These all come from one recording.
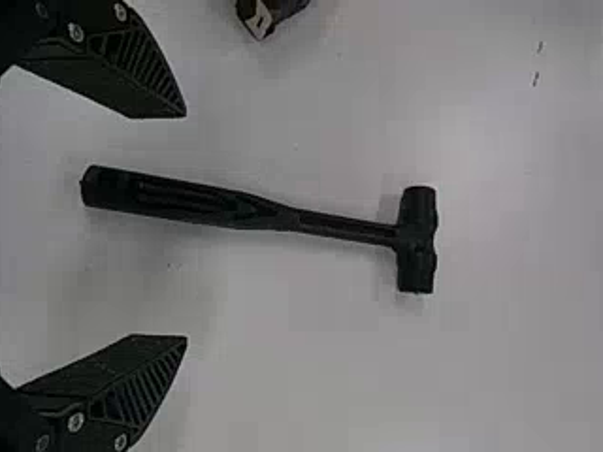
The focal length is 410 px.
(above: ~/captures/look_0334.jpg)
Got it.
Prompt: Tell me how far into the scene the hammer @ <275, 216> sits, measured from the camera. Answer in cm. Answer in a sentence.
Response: It's 22.8 centimeters away.

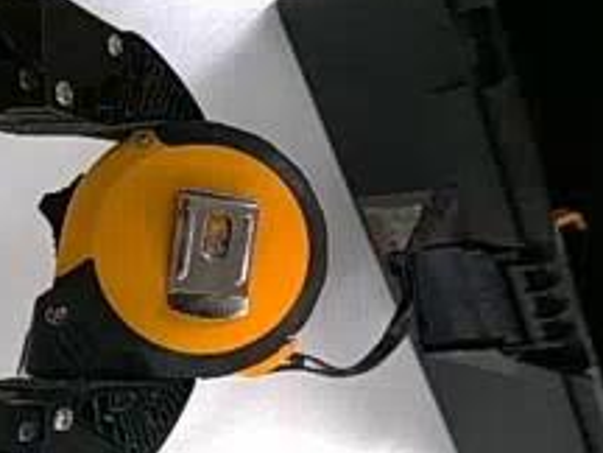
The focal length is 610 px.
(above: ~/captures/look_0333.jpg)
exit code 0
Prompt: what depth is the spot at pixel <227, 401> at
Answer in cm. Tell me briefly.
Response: Approximately 32.1 centimeters.

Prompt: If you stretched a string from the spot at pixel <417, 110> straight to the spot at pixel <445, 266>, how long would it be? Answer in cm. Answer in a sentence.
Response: It comes to 7.9 centimeters.

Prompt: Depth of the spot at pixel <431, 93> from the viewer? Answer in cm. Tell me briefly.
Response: Estimated at 25.2 centimeters.

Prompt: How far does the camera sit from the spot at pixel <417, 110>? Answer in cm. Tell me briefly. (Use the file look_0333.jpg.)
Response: About 26.9 centimeters.

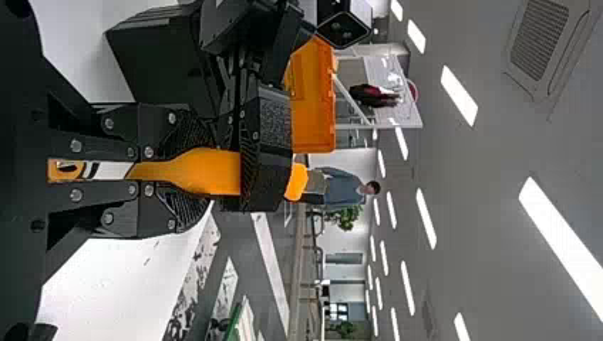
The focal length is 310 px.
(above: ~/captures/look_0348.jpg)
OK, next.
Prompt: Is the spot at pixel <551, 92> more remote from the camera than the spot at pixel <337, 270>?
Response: No

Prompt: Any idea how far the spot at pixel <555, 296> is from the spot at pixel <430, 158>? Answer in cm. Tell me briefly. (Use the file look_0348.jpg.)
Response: Roughly 338.3 centimeters in a straight line.

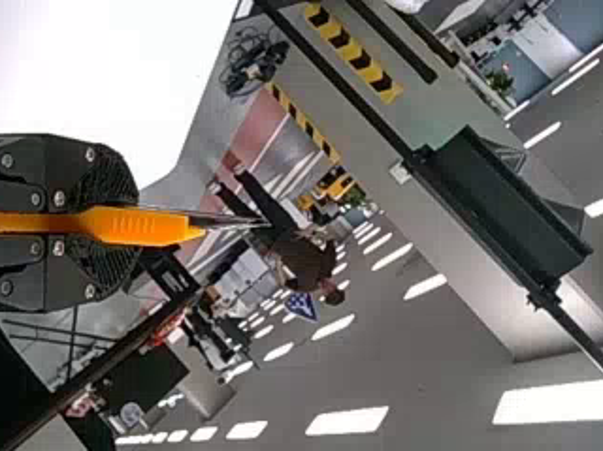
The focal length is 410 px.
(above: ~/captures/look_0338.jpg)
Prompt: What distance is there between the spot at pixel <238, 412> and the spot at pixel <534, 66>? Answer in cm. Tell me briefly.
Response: Just about 1043.5 centimeters.

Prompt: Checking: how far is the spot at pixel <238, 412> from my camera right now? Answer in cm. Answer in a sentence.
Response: The camera is 658.3 centimeters from the spot at pixel <238, 412>.

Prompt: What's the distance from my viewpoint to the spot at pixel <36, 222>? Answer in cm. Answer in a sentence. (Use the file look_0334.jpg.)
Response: It's 20.1 centimeters away.

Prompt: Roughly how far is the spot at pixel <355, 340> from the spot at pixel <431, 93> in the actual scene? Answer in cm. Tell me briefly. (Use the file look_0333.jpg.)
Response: Approximately 16.9 centimeters.

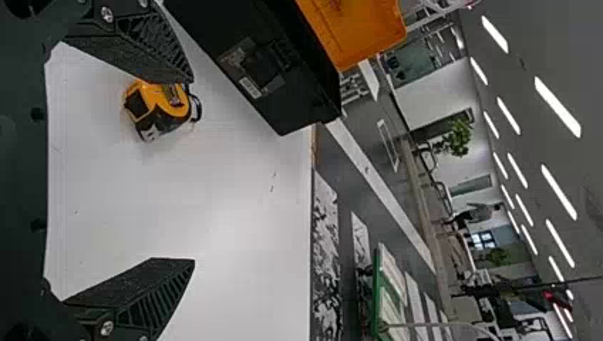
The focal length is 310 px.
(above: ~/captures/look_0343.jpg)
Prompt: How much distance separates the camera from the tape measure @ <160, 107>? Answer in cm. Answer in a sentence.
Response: It's 36.0 centimeters away.

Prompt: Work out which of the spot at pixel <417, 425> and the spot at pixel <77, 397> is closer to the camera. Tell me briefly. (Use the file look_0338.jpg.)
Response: Should be the spot at pixel <77, 397>.

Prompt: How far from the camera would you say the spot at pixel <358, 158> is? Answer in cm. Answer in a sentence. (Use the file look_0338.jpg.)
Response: It's roughly 287.2 centimeters from the lens.

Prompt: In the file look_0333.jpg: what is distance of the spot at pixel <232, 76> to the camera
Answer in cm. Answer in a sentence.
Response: Its depth is about 32.3 centimeters.

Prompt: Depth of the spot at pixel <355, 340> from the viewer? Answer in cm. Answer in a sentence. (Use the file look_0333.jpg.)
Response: Its depth is about 36.4 centimeters.

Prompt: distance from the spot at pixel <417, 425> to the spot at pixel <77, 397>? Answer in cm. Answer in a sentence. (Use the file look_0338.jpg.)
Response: That's roughly 262.6 centimeters.

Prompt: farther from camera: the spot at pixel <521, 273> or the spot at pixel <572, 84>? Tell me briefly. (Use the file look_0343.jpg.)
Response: The spot at pixel <521, 273>, I'd say.

